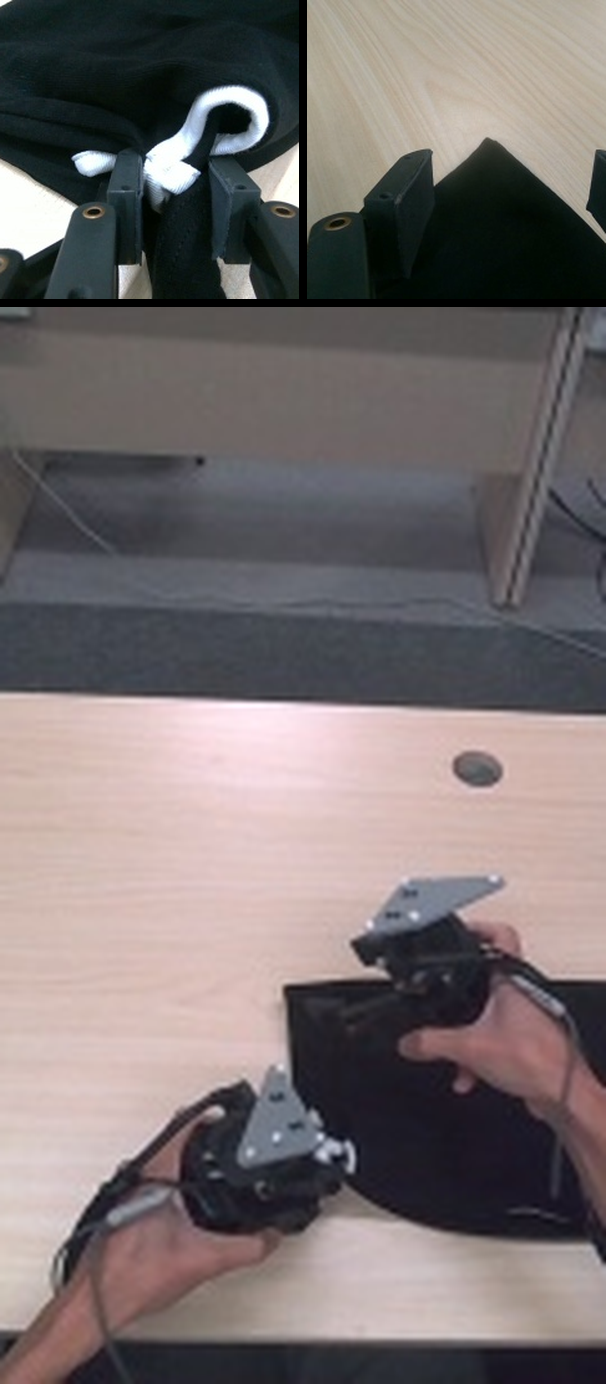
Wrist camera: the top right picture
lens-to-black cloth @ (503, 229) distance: 14cm
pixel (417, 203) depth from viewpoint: 8cm
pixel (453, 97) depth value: 20cm
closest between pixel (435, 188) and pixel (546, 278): pixel (546, 278)
